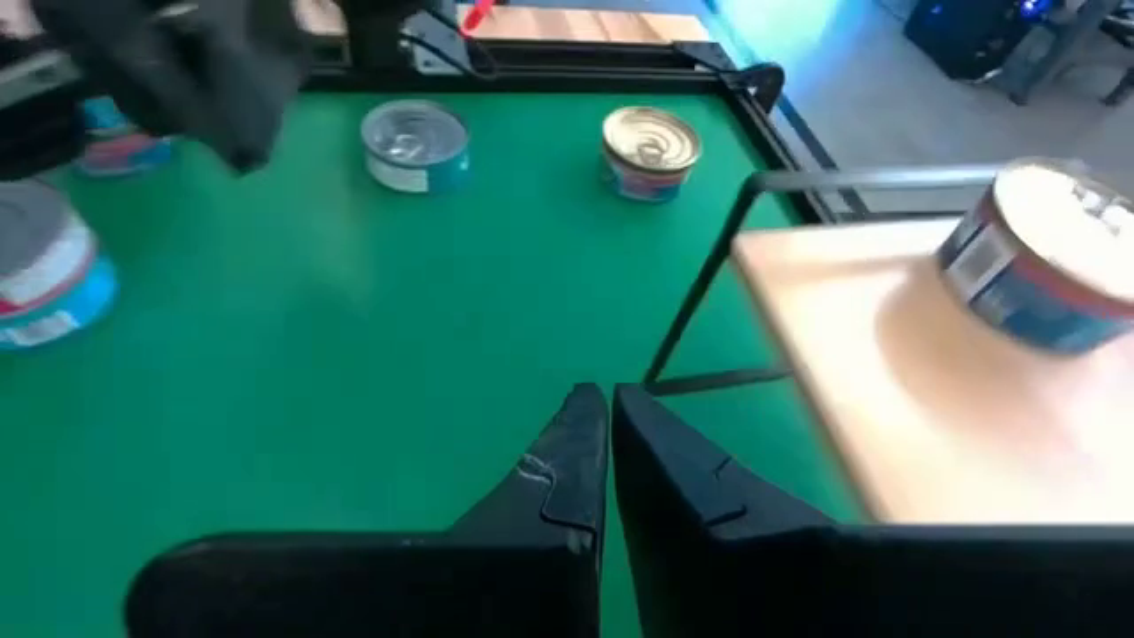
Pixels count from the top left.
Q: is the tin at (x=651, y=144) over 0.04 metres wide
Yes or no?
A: Yes.
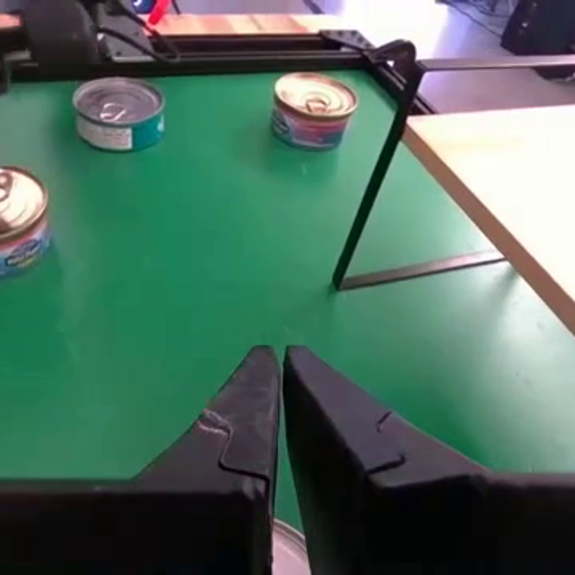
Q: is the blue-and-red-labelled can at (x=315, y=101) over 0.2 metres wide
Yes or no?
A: No.
